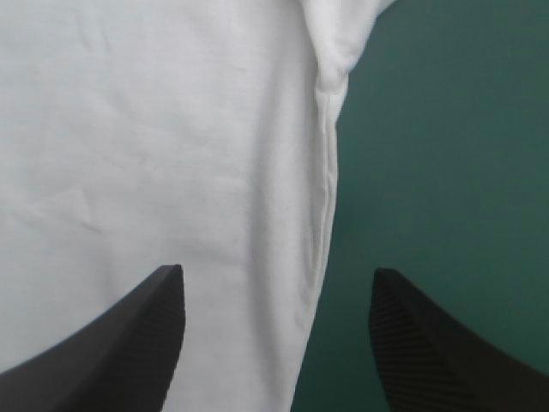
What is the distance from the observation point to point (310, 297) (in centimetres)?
19.3

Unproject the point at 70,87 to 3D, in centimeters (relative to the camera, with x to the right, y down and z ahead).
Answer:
(-8.6, -4.2, 18.2)

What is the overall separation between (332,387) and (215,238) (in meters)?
0.089

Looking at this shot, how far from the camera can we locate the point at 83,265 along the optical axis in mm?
186

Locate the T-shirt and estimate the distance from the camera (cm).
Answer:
(154, 130), 18.4 cm

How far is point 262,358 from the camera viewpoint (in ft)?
0.638

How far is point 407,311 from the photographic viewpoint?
94 millimetres

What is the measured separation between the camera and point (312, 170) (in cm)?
18.9

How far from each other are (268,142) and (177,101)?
4.3cm

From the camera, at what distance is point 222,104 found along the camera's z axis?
0.184 m

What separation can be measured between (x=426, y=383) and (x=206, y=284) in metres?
0.122

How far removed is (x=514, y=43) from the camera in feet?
0.623

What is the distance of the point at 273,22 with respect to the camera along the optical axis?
18.5 centimetres

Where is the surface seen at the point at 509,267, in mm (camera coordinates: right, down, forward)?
(109, 37, 197)

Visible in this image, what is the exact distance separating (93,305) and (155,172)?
6.4 cm

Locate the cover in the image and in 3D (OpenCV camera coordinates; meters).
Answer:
[287,189], at (0.006, 0.001, 0.188)
